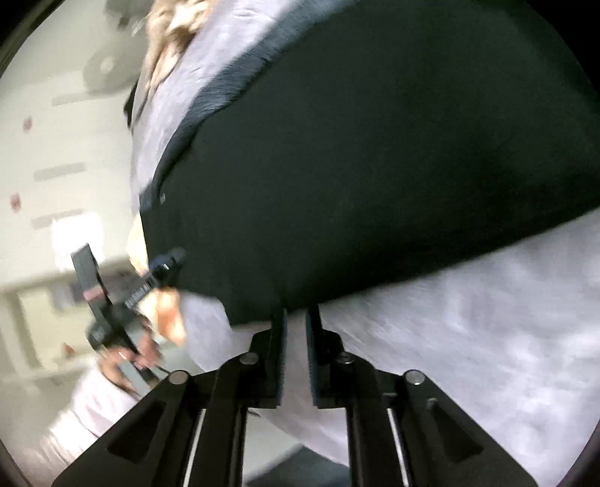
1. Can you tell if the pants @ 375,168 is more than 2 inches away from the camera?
yes
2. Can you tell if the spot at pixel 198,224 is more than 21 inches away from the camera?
no
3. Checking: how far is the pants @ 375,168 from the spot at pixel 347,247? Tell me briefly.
Measured in 3D, the distance from the pants @ 375,168 to the spot at pixel 347,247 is 1.7 inches.
